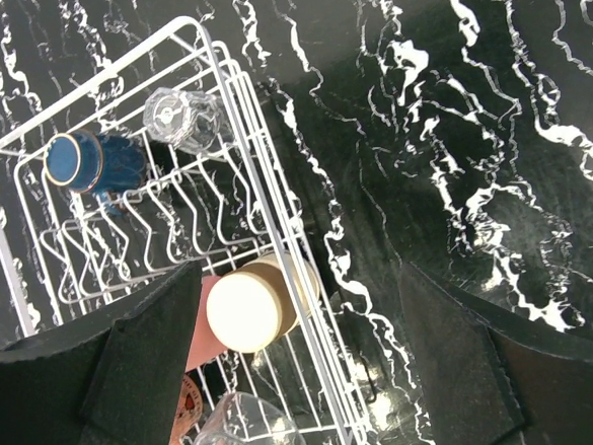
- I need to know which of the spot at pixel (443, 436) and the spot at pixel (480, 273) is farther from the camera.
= spot at pixel (480, 273)
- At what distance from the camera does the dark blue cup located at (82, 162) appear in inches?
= 14.8
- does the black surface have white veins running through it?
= yes, it's black with white marble-like veins.
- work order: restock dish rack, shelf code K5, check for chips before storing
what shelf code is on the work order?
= the shelf code is K5.
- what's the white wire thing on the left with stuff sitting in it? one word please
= rack
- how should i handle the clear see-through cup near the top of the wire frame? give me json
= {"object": "clear cup", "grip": "gentle, around the sides", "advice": "lift it slowly clear of the wires and don't squeeze hard, since it could be breakable"}
